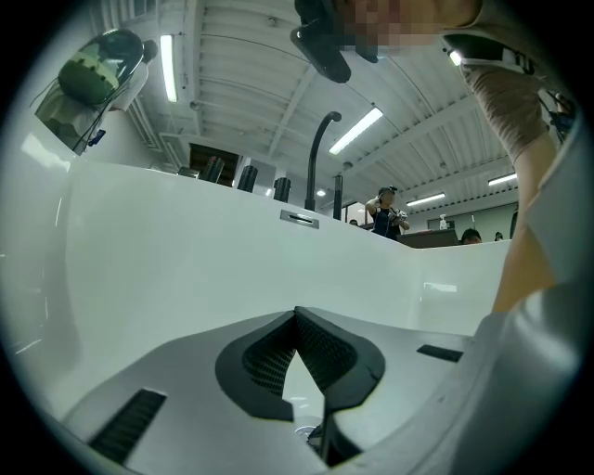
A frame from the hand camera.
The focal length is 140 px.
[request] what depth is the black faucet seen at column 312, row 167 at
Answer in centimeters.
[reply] 45.6 centimeters.
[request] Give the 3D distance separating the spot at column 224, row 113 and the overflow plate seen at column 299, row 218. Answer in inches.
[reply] 124.3 inches.
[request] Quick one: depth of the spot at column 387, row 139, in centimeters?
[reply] 212.1 centimeters.
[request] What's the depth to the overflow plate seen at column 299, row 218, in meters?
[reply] 0.353 meters.
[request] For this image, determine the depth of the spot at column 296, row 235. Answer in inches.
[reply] 13.4 inches.
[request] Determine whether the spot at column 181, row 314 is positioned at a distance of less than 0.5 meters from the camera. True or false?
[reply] True.
